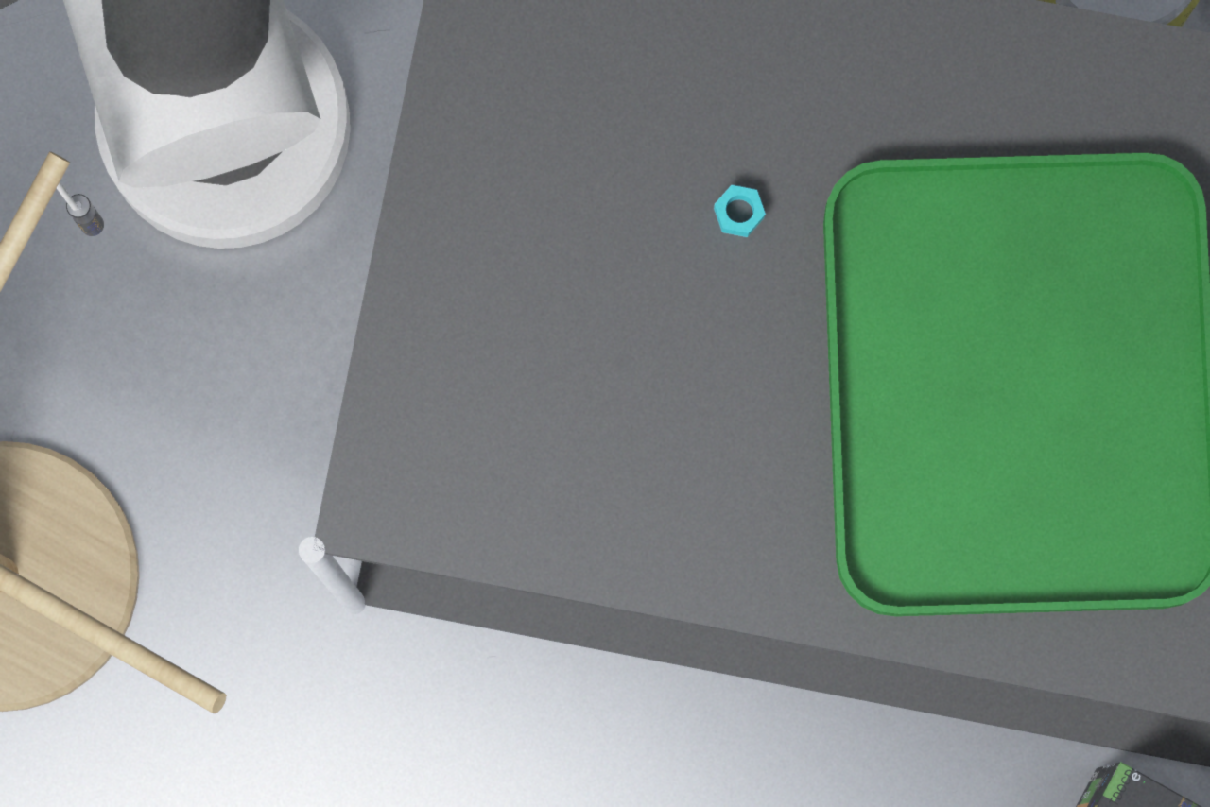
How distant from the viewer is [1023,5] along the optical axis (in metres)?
1.583

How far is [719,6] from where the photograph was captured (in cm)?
158.3

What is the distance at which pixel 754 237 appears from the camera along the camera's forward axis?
1.569m

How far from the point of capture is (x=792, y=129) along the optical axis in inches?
62.02

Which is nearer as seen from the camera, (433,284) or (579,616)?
(433,284)

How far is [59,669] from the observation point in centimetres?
180.7

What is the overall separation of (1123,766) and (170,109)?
0.547m

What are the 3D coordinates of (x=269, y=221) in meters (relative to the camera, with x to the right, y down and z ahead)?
(-0.168, -0.091, 1.818)

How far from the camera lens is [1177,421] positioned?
5.102 ft

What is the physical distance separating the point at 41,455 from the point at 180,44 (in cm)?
34.8

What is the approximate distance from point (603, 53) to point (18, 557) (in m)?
0.440

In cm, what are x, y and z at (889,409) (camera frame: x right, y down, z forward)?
(12.2, 0.3, 155.6)

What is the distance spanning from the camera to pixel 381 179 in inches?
73.06

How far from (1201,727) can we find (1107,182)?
36.1cm

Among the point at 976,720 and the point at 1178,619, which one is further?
the point at 976,720

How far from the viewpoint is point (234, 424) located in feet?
6.031

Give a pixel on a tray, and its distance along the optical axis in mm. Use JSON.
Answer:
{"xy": [1019, 384], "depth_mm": 1557}

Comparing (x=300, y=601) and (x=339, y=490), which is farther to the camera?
(x=300, y=601)
